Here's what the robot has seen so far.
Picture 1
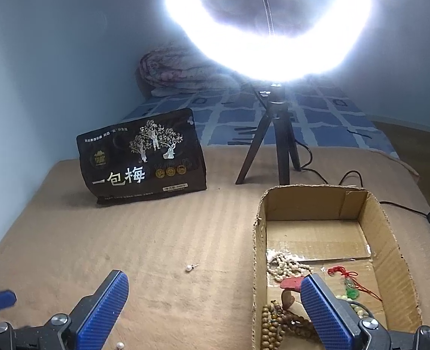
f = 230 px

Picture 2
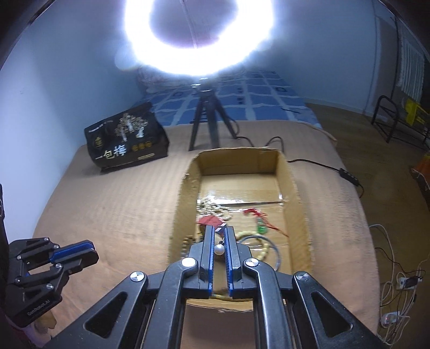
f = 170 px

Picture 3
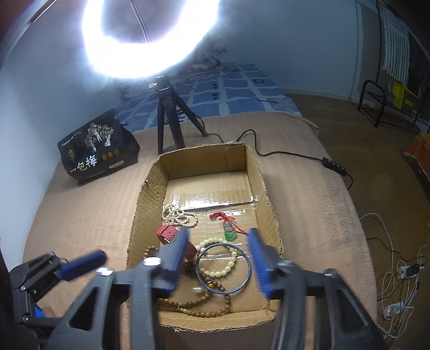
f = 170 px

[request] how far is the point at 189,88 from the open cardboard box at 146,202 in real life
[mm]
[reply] 778
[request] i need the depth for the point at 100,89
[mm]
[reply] 723
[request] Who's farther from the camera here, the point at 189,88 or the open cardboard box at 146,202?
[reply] point at 189,88
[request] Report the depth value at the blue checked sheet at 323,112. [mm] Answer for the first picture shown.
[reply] 746
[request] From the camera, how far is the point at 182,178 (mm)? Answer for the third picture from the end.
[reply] 420
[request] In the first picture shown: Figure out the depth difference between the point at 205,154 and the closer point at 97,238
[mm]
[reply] 182
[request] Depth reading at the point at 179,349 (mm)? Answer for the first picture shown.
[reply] 206
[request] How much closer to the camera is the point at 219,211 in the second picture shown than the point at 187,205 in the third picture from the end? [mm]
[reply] 116
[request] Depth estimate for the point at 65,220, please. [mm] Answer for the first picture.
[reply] 426
